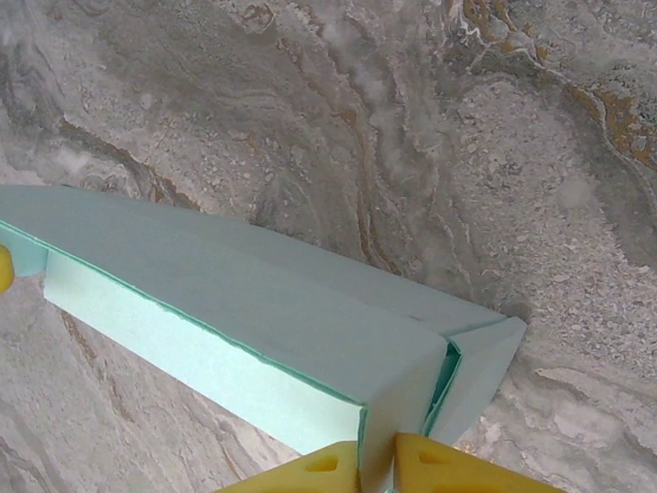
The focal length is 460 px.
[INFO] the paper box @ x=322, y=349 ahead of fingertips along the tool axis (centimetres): 0.8
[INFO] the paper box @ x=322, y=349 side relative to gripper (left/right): left
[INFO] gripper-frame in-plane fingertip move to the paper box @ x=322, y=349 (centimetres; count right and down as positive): (-1.1, -2.1)
